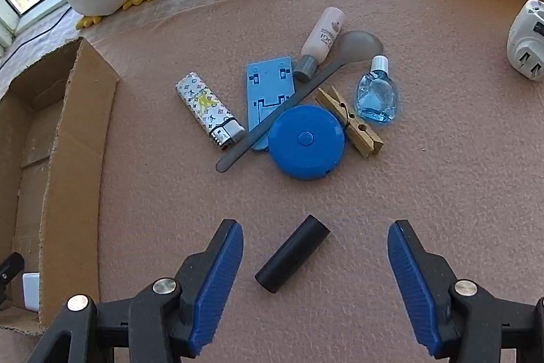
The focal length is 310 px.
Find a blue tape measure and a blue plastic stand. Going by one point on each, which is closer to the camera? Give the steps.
Blue tape measure: pixel (307, 143), depth: about 20.1 cm
Blue plastic stand: pixel (267, 89), depth: about 23.6 cm
Depths: 20.1 < 23.6
Closer to the camera: blue tape measure
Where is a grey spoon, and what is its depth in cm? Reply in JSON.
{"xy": [358, 46], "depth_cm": 24.1}
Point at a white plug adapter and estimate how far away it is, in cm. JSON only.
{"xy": [538, 39], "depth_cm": 18.7}
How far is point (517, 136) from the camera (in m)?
0.20
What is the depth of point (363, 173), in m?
0.20
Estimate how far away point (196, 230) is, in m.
0.20
